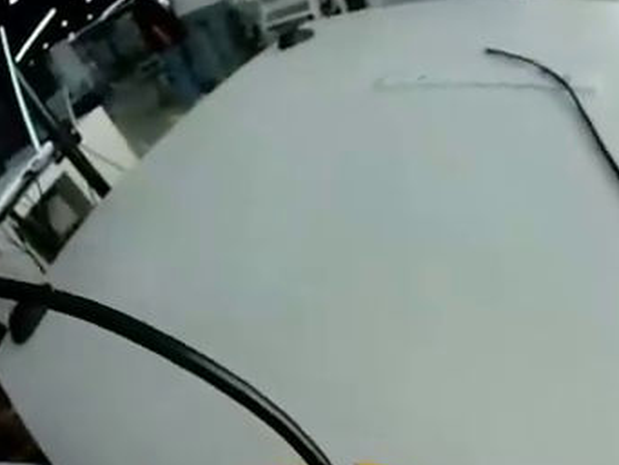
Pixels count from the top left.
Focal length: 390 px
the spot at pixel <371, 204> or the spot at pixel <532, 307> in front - The spot at pixel <532, 307>
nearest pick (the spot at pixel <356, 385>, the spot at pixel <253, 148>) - The spot at pixel <356, 385>
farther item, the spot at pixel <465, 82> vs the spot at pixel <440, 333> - The spot at pixel <465, 82>
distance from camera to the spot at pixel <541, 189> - 0.270 m
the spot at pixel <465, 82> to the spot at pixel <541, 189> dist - 0.238 m
